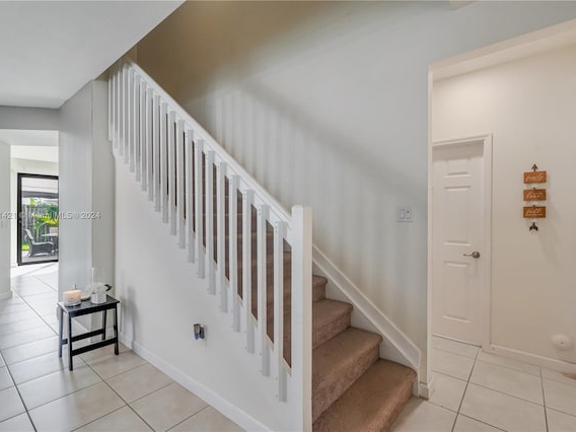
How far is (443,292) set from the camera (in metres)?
3.22

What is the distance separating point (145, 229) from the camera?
8.53 ft

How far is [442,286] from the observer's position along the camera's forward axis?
322cm

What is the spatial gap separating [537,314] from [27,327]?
5.20m

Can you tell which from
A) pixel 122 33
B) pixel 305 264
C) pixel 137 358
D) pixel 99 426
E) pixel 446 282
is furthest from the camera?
pixel 446 282

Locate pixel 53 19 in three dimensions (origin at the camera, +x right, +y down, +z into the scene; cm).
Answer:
(-149, -125, 194)

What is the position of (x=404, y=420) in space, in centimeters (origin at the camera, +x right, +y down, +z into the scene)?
(74, 130, 188)

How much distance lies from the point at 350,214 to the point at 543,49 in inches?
86.1

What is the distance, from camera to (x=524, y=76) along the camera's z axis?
2.65 metres

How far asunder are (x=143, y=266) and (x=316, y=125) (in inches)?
78.5

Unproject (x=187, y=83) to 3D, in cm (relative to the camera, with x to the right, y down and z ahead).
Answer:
(-137, -180, 409)

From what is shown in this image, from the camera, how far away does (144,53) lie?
475 cm

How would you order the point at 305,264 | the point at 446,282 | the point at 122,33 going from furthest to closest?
1. the point at 446,282
2. the point at 122,33
3. the point at 305,264

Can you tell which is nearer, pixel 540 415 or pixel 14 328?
pixel 540 415

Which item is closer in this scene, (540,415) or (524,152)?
(540,415)

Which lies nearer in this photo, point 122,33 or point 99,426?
point 99,426

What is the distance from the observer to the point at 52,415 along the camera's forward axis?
6.31ft

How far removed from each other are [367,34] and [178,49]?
3.00m

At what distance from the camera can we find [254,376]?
1742mm

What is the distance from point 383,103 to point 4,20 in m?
2.61

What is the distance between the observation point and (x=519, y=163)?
270 centimetres

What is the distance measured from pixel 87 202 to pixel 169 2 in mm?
2074

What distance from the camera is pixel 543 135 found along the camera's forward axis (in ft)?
8.46
